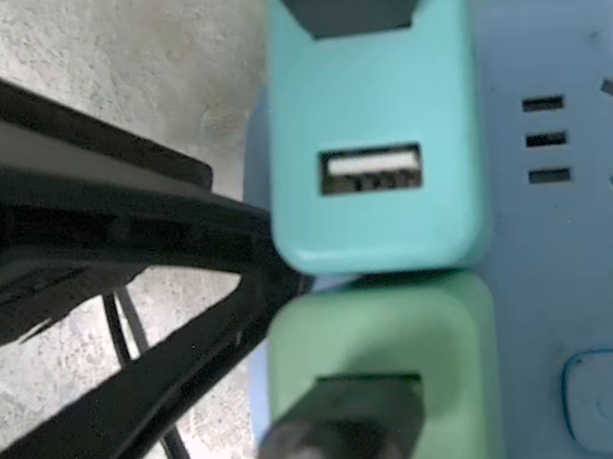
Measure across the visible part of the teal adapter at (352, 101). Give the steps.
True span ≈ 2.5 cm
Edges: (268, 108), (477, 91)
Apparent span = √((477 − 268)² + (108 − 91)²) = 210 px
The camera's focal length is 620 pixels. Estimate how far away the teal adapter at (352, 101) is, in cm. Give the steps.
Distance from the camera = focal length × true span ÷ apparent span = 620 × 2.5 ÷ 210 = 7.4 cm
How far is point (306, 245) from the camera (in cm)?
7.2
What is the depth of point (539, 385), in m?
0.11
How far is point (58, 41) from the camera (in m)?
0.17
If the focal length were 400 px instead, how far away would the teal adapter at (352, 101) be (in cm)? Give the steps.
Distance from the camera = focal length × true span ÷ apparent span = 400 × 2.5 ÷ 210 = 4.8 cm
